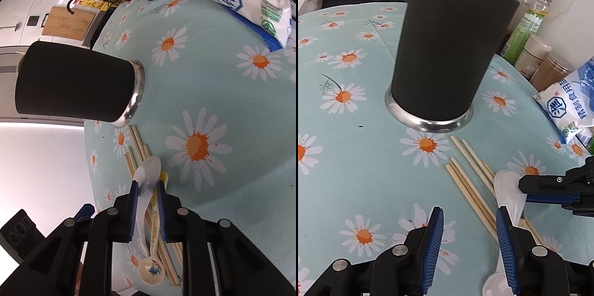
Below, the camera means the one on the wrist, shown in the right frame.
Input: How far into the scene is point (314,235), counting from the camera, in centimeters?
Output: approx. 13.6 cm
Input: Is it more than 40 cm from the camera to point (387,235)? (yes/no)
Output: no
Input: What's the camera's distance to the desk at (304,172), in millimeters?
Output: approx. 166 mm
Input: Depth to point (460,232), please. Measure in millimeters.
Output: approx. 173 mm
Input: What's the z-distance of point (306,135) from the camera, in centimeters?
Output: approx. 19.0 cm
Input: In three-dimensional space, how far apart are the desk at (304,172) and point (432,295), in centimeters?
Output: approx. 16.3 cm
